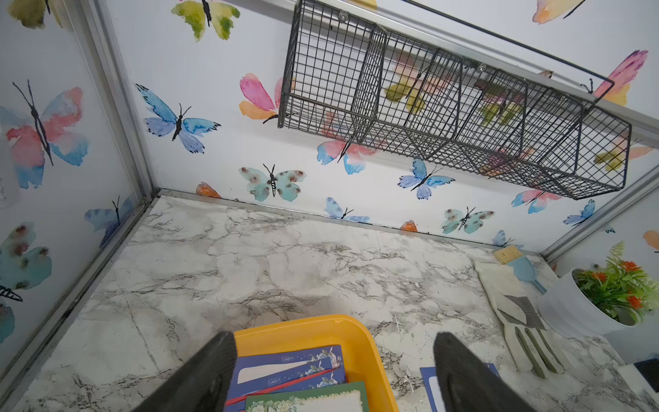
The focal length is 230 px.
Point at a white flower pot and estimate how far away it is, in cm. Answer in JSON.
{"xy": [570, 313], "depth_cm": 51.5}
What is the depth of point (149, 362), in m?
0.32
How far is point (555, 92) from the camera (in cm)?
41.7
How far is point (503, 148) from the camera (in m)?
0.50
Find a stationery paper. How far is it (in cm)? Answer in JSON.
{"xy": [344, 398], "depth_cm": 33.5}
